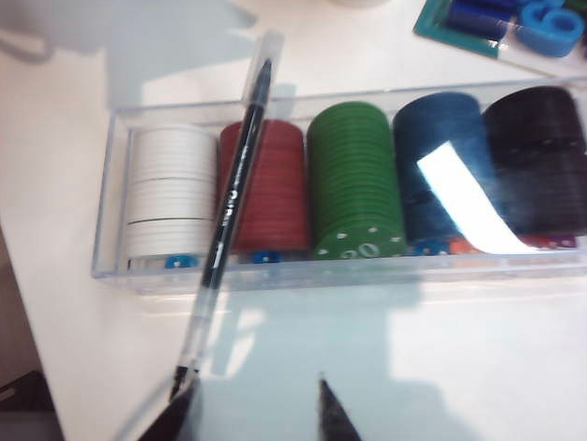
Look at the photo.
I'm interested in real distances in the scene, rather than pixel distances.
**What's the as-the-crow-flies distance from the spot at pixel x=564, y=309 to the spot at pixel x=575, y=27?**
about 14.4 cm

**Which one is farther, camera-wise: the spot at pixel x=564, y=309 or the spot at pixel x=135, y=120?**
the spot at pixel x=135, y=120

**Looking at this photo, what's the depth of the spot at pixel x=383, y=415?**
about 17.7 cm

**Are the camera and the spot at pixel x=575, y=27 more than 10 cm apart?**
yes

